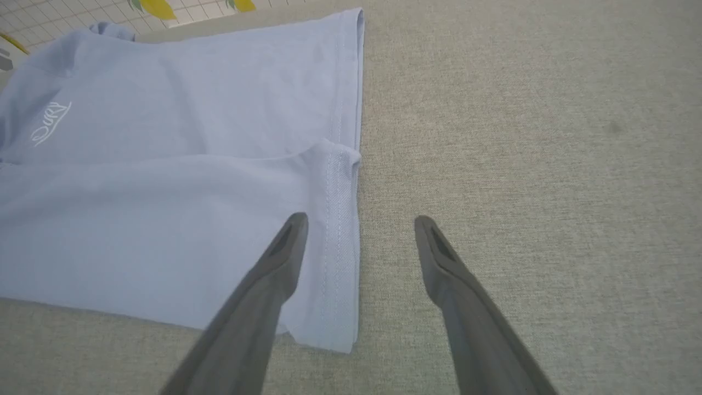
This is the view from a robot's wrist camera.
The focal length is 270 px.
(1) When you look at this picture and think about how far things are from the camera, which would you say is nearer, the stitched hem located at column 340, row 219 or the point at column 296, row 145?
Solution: Of the two, the stitched hem located at column 340, row 219 and the point at column 296, row 145, the one nearest the camera is the stitched hem located at column 340, row 219.
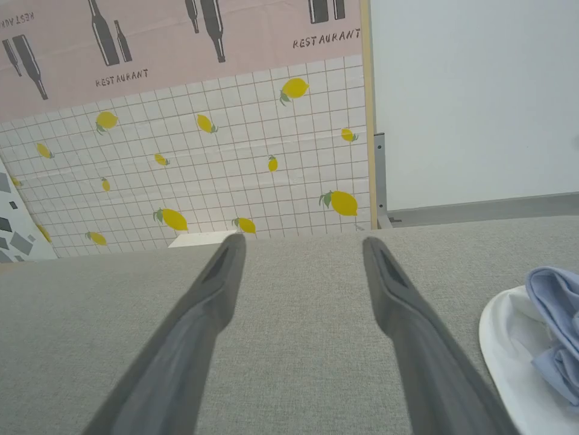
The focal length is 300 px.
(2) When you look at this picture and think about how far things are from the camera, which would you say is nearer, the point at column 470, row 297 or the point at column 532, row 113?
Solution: Of the two, the point at column 470, row 297 and the point at column 532, row 113, the one nearest the camera is the point at column 470, row 297.
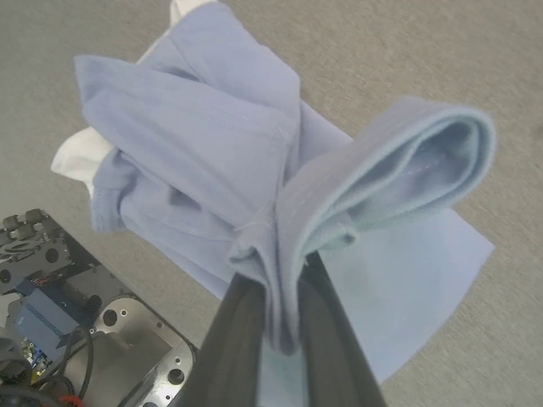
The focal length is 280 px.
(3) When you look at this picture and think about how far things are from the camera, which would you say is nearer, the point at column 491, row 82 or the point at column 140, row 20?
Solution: Of the two, the point at column 491, row 82 and the point at column 140, row 20, the one nearest the camera is the point at column 491, row 82.
